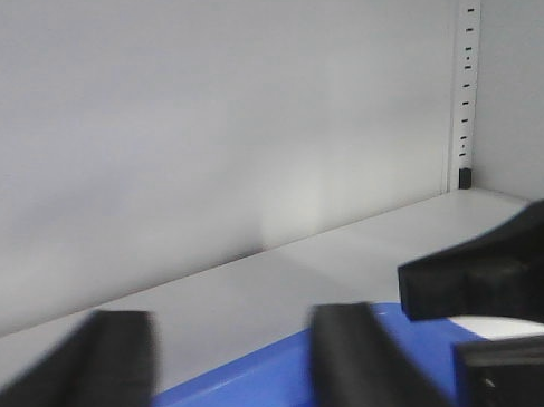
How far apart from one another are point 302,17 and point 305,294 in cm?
25.2

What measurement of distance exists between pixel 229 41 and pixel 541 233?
32.5 centimetres

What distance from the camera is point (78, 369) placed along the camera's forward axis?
0.085 meters

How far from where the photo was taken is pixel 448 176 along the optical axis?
2.171 feet

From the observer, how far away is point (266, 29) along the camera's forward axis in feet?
1.612

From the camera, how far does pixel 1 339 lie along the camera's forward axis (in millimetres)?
420

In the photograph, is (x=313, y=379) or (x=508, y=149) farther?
(x=508, y=149)

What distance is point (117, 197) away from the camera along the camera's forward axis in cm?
45.4

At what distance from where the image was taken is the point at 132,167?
1.492 ft

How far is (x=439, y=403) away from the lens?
0.258 feet

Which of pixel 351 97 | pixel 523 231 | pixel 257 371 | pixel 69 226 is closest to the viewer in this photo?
pixel 523 231

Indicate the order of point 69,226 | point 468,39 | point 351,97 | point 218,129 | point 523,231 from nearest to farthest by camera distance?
1. point 523,231
2. point 69,226
3. point 218,129
4. point 351,97
5. point 468,39

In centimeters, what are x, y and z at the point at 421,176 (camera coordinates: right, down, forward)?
(17.1, -3.1, 64.6)

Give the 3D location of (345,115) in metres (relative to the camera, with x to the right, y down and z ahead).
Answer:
(0.074, -0.089, 0.564)

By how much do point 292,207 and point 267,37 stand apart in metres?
0.168

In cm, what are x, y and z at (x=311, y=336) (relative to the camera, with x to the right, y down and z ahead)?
(0.7, 2.4, 9.9)

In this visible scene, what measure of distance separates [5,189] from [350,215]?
349 millimetres

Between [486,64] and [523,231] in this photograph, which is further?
[486,64]

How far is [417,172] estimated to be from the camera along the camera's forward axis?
2.100 feet

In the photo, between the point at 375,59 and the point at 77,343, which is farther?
the point at 375,59

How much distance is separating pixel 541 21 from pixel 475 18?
0.070 meters

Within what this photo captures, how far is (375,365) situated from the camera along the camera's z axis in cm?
8.6
